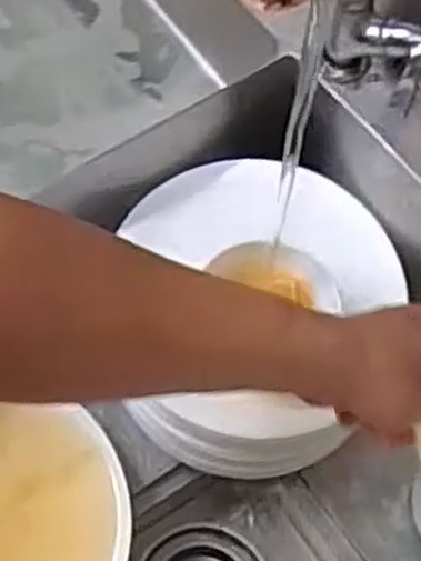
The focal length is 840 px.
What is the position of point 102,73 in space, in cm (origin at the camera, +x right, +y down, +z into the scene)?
(-10.4, -19.9, 80.6)

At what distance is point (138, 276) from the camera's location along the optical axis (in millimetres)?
383

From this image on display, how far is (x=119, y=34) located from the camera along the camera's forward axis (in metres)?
0.827

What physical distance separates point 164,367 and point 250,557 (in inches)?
16.56

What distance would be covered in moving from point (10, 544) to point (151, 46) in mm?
477

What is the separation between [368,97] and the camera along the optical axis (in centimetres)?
66.7

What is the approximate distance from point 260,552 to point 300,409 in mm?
223

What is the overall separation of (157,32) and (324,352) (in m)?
0.485

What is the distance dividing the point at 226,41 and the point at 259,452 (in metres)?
0.585

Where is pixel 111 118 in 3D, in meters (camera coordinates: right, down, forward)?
(-0.092, -0.150, 0.773)

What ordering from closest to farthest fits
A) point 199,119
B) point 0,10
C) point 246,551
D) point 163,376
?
1. point 163,376
2. point 199,119
3. point 246,551
4. point 0,10

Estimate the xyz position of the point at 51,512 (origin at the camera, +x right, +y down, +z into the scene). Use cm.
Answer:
(-12.6, 18.4, 65.8)

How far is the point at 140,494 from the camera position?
0.723m

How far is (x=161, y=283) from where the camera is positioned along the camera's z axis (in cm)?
38.7

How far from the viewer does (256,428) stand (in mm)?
605

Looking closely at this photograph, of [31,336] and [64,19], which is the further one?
[64,19]

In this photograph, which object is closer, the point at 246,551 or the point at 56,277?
the point at 56,277

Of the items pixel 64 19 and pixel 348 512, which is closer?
pixel 348 512

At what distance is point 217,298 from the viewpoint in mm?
401

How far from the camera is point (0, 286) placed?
349 millimetres

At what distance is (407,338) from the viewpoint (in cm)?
47.9

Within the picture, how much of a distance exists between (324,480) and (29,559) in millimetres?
247

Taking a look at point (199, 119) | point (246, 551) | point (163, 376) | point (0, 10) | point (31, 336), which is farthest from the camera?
point (0, 10)
